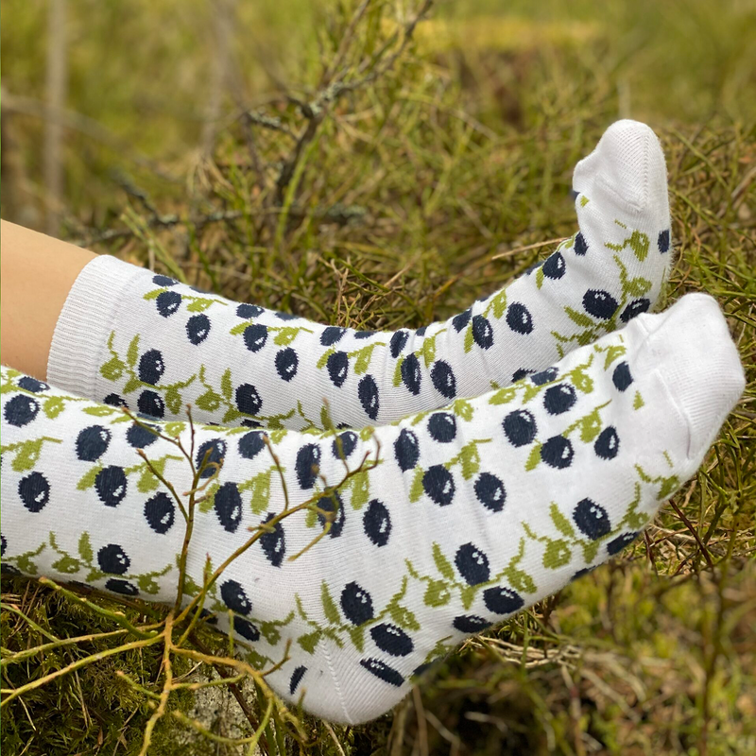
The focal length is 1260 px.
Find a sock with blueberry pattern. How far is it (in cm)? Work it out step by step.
Position in the image: (369, 367)
Edge pixels: (52, 381), (666, 258)
Apparent size = √((666 − 52)² + (381 − 258)²) = 626 px
Actual size ≈ 30.0 cm
Distance = focal length × actual size / apparent size = 1260 × 30.0 / 626 = 60.4 cm
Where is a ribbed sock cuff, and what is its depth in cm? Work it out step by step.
Position in the image: (87, 323)
Edge pixels: (62, 387), (113, 257)
Apparent size = √((113 − 62)² + (387 − 257)²) = 140 px
Actual size ≈ 6.8 cm
Distance = focal length × actual size / apparent size = 1260 × 6.8 / 140 = 61.2 cm
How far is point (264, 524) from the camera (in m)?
0.533
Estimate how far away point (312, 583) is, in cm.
53.6
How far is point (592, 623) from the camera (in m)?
0.707
